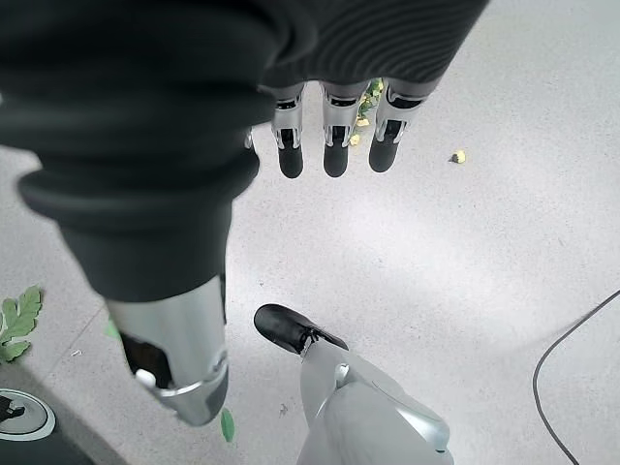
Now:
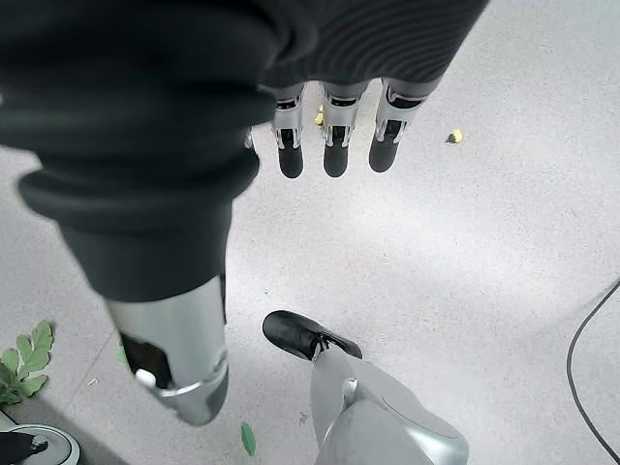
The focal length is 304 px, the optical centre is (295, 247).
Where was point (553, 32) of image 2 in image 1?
[560, 71]
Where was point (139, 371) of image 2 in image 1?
on the gripper
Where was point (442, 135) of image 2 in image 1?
[446, 154]
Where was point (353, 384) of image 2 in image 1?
[344, 369]
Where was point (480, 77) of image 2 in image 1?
[488, 104]
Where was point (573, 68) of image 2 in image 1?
[574, 107]
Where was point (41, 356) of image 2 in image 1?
[26, 321]
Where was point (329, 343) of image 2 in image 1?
[319, 337]
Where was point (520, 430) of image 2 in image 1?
[490, 442]
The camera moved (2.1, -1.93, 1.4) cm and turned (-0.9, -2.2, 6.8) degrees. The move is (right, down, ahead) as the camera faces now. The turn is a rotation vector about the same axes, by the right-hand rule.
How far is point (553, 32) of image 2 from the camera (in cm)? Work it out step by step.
In image 1: (560, 71)
Lens distortion: small
Corrected for the turn = (560, 71) rotated by (0.9, 2.2, -6.8) degrees = (560, 26)
Parallax in x = 560 - 553 = 7 px, too small to triangulate
Depth by eye ≈ 63.5 cm
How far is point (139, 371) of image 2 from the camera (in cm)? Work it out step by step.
In image 1: it moves with the camera, so can't triangulate
Depth by eye ≈ 8.0 cm
